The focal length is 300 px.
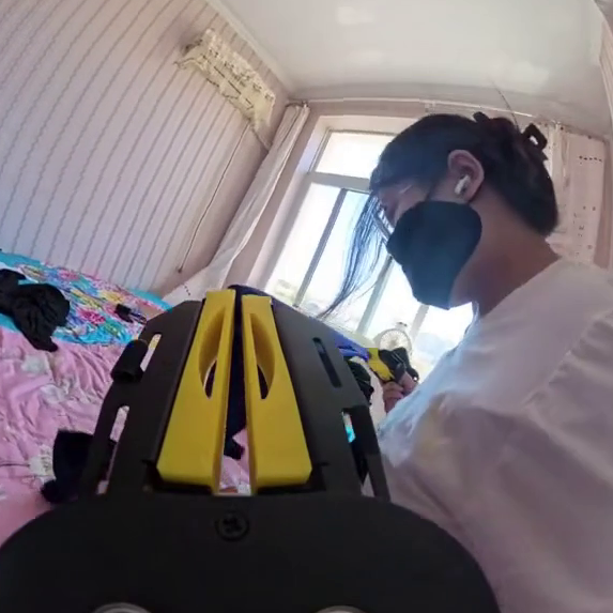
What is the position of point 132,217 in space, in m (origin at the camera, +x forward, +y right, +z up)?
(1.999, -1.333, 0.692)

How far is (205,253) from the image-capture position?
8.865 ft

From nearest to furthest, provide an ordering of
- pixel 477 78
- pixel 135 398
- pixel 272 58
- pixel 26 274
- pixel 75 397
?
pixel 135 398 < pixel 75 397 < pixel 26 274 < pixel 477 78 < pixel 272 58

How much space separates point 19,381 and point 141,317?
113.9cm

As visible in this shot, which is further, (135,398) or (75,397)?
(75,397)

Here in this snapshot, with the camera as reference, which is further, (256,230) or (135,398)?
(256,230)

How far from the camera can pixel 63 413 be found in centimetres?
58.2

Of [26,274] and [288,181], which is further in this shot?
[288,181]

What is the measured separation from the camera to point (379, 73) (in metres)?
2.138

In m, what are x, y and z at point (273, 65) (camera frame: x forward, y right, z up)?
(2.332, -0.211, 2.309)

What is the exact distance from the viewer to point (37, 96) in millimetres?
1080

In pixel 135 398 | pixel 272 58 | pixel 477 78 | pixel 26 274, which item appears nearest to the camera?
pixel 135 398

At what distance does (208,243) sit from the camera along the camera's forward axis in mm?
2683

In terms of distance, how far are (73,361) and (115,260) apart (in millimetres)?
1517

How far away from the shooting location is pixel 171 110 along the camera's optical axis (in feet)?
6.163

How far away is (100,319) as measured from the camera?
128.5 centimetres

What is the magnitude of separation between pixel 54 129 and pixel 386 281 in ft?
8.651

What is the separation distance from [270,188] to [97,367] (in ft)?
7.329

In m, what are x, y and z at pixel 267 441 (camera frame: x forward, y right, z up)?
(0.068, -0.008, -0.032)

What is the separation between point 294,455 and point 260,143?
311.6 centimetres

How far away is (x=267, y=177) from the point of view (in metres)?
2.633

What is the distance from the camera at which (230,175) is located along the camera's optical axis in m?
2.585

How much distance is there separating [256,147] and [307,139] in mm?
511
